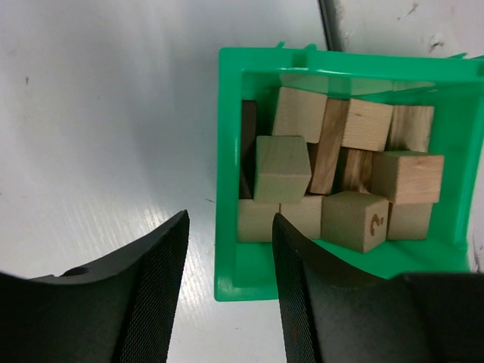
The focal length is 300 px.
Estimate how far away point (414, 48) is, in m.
0.211
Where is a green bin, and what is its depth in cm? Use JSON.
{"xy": [449, 83], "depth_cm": 14.6}
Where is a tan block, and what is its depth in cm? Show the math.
Pixel: (299, 113)
Edges: (276, 110), (322, 119)
Span in the image = sqrt((322 - 276)**2 + (119 - 110)**2) = 47 px
Actual span ~ 2.9 cm
Depth = focal length * actual span / span in the image = 300 * 2.9 / 47 = 18.5 cm
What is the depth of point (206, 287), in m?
0.227
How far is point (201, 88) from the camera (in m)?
0.196
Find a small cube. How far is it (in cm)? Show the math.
Pixel: (355, 217)
Edges: (321, 218), (386, 224)
Span in the image = sqrt((386 - 321)**2 + (224 - 218)**2) = 65 px
Actual span ~ 3.9 cm
Depth = focal length * actual span / span in the image = 300 * 3.9 / 65 = 18.0 cm
